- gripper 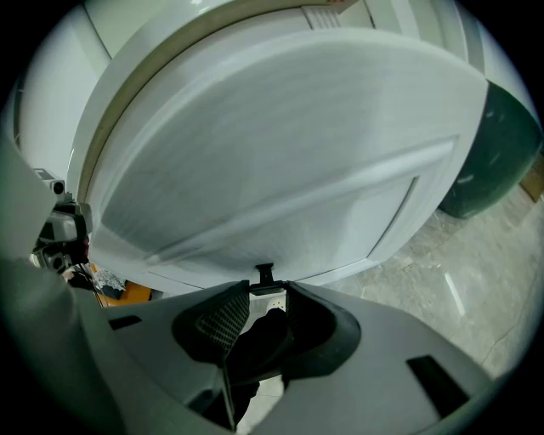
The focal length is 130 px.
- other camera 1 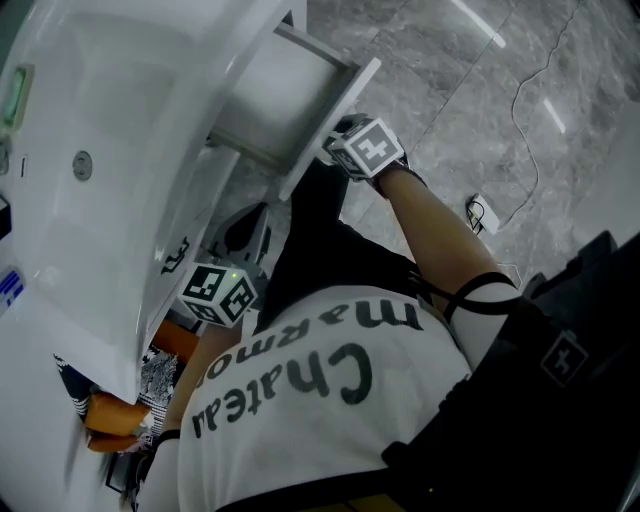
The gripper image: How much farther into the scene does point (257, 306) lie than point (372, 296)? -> 133 millimeters
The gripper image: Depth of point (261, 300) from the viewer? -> 544 millimeters
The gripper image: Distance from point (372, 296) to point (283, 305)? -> 374 millimeters
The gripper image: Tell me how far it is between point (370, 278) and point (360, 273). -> 45 millimeters
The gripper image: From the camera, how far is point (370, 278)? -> 444 millimeters
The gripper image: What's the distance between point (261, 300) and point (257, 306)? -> 33 millimeters
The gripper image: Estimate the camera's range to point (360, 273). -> 472 millimeters
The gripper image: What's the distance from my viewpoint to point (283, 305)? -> 446 millimeters
